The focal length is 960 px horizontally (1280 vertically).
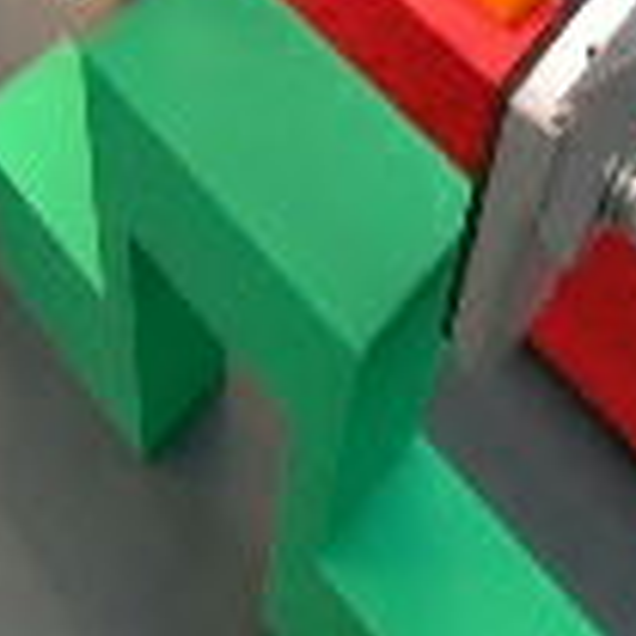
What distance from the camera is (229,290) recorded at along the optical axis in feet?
0.505

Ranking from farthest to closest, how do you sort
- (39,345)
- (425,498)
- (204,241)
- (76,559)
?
(39,345) → (76,559) → (425,498) → (204,241)

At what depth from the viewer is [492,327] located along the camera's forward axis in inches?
5.07

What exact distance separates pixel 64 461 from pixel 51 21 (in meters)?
0.114

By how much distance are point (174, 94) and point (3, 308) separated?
11.5cm

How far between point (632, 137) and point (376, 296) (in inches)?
1.71

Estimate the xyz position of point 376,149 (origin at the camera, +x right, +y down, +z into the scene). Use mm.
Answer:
(9, -20, 149)

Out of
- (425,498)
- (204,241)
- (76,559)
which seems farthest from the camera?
(76,559)

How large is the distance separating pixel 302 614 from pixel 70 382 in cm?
8.0

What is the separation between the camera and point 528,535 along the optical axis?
23.6cm

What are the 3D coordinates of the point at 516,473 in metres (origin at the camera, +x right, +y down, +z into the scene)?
(0.049, 0.029, 0.243)

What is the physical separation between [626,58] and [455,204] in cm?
4.8

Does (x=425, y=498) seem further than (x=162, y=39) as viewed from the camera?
Yes

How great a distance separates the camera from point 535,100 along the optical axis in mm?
107

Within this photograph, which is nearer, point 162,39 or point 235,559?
point 162,39

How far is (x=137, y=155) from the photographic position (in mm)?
155

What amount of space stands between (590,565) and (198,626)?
9.4cm

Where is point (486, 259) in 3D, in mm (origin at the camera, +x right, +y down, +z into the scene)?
(21, -6, 122)

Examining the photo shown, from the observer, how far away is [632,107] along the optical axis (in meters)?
0.102

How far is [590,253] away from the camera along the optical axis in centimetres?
22.5

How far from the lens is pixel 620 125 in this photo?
0.339 ft

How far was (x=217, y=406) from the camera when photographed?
0.240m

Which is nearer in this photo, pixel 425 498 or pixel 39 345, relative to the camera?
pixel 425 498
